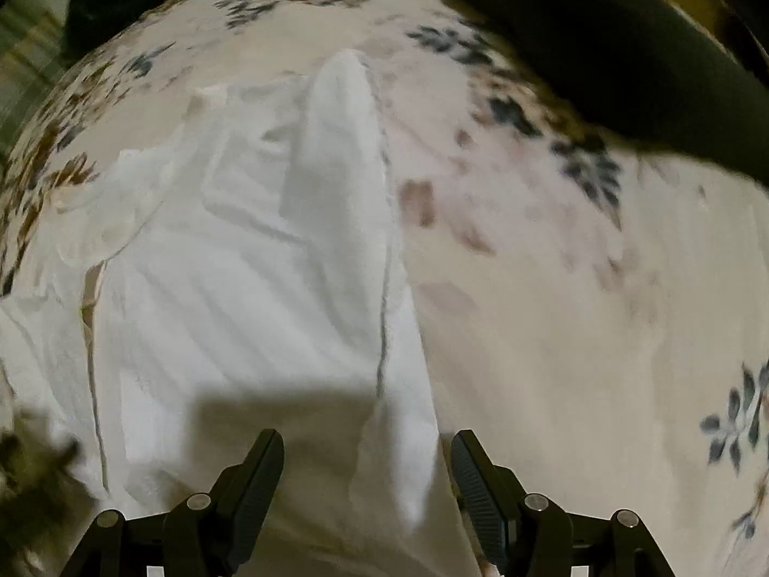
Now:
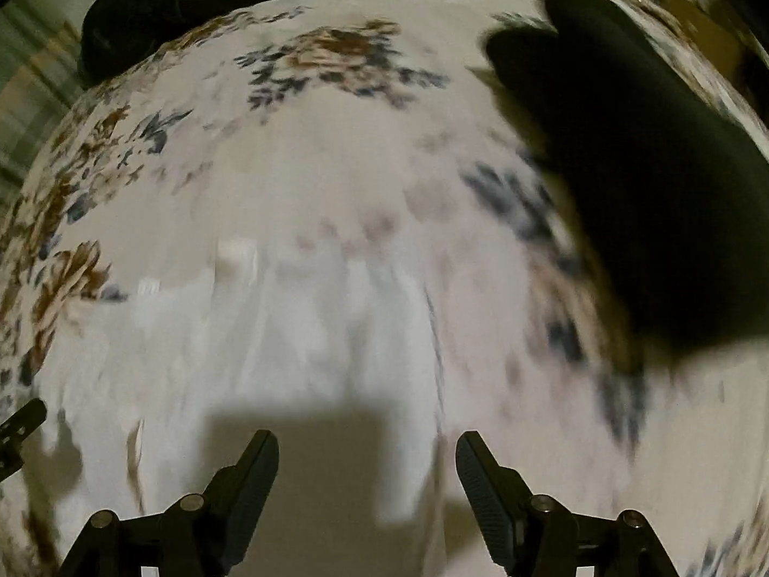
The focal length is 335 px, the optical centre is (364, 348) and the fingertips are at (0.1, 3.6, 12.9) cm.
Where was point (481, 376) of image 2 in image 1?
[430, 138]
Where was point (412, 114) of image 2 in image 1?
[365, 8]
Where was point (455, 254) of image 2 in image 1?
[399, 71]
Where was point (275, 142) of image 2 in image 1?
[249, 42]
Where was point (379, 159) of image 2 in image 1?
[336, 33]
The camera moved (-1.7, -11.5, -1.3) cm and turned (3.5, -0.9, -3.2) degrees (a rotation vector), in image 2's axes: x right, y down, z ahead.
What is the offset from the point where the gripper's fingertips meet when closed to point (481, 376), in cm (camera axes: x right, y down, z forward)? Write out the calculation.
Match in image 1: (430, 138)
Lens distortion: too large to triangulate
Estimated depth ≈ 16.9 cm
Right of the camera ≈ 6.2 cm
Down from the camera ≈ 1.5 cm
Offset = (right, down, depth) - fingertips = (6.2, 1.5, 16.9) - (0.1, 3.6, 12.9) = (6.1, -2.1, 4.0) cm
Between the fingers? no
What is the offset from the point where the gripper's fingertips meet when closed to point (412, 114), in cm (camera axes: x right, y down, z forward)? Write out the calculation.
Match in image 1: (365, 8)
Lens distortion: too large to triangulate
Estimated depth ≈ 21.6 cm
Right of the camera ≈ 3.8 cm
Down from the camera ≈ -18.6 cm
Offset = (right, down, depth) - fingertips = (3.8, -18.6, 21.6) - (0.1, 3.6, 12.9) = (3.7, -22.2, 8.7) cm
Between the fingers? no
